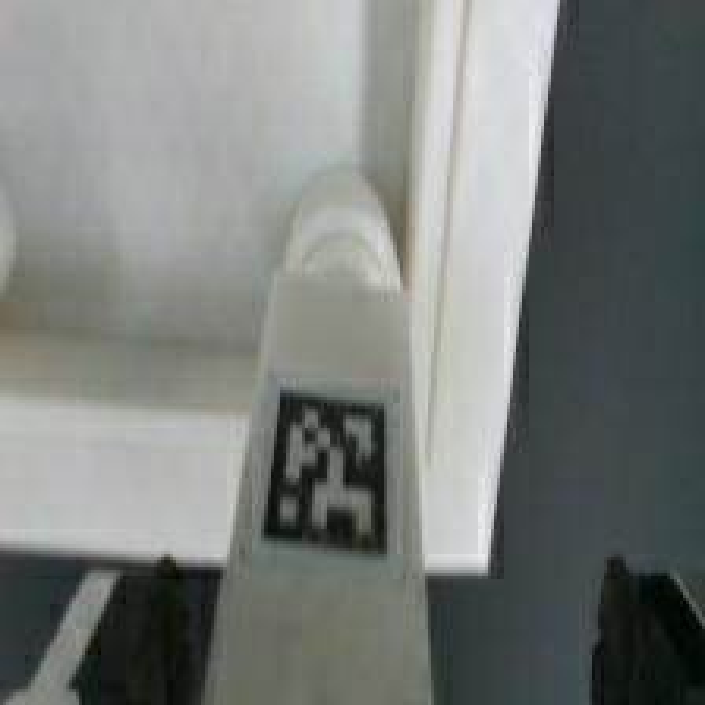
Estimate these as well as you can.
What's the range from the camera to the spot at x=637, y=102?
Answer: 15.0 cm
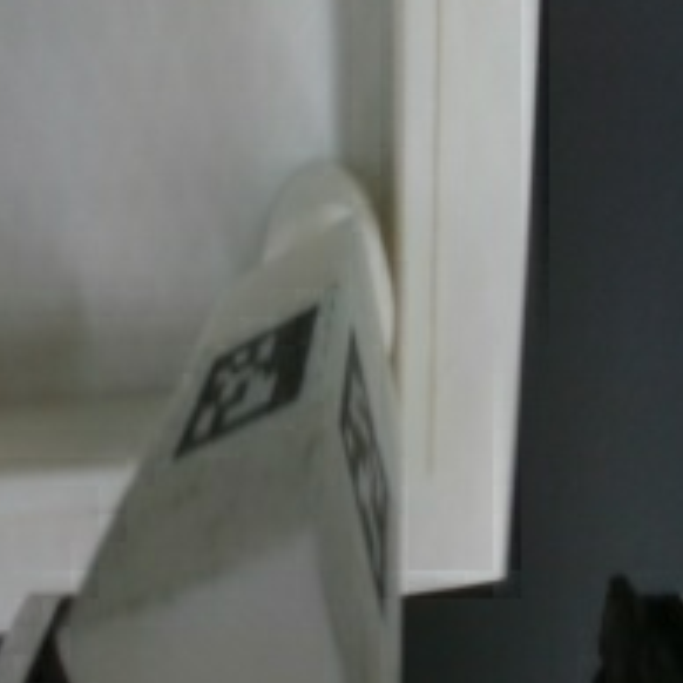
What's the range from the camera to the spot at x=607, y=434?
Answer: 17.4 cm
